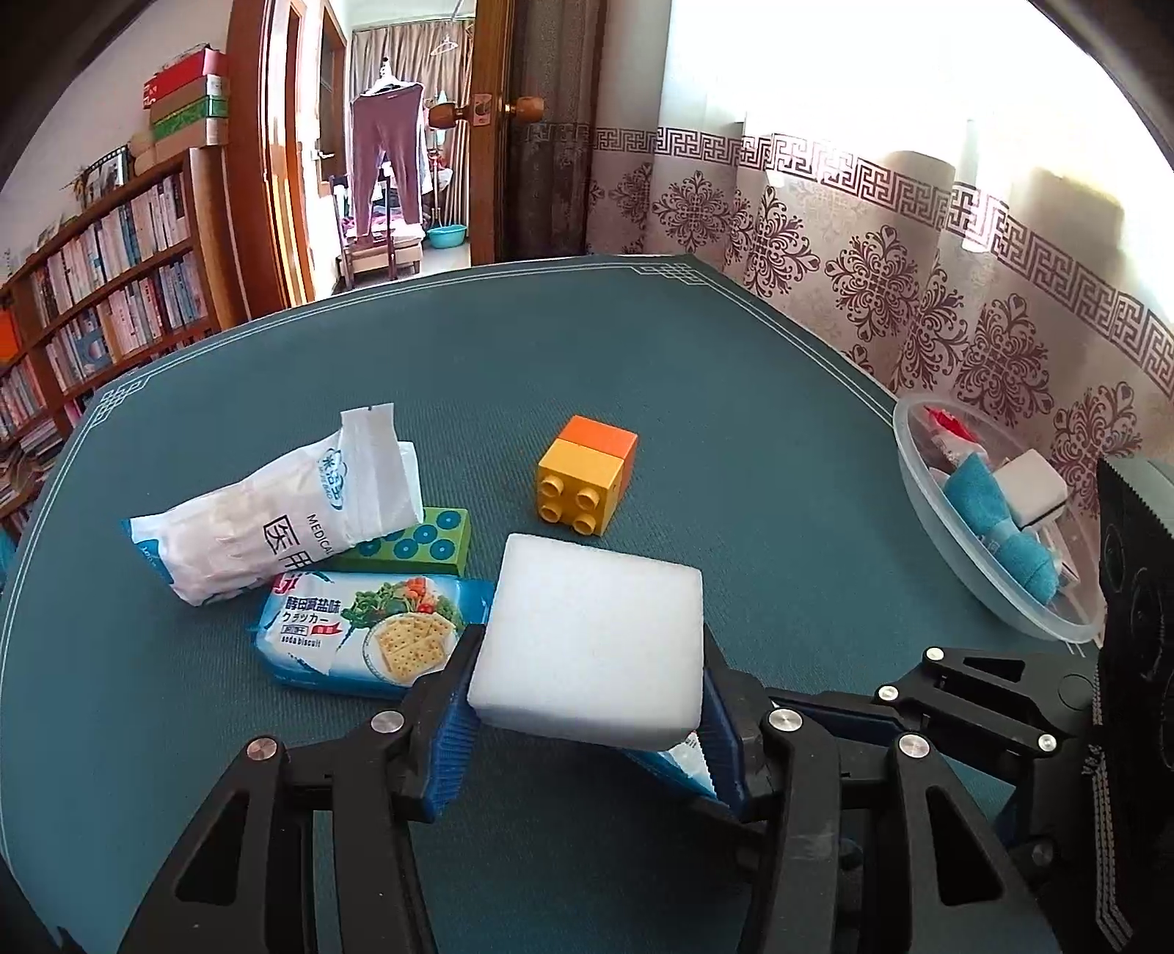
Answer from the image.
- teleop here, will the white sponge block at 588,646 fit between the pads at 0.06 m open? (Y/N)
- Y
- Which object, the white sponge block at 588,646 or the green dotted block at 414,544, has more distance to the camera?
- the green dotted block
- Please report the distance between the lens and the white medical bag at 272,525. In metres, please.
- approximately 0.132 m
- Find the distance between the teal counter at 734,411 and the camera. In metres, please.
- approximately 0.278 m
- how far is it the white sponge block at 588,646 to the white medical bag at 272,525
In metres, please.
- approximately 0.122 m
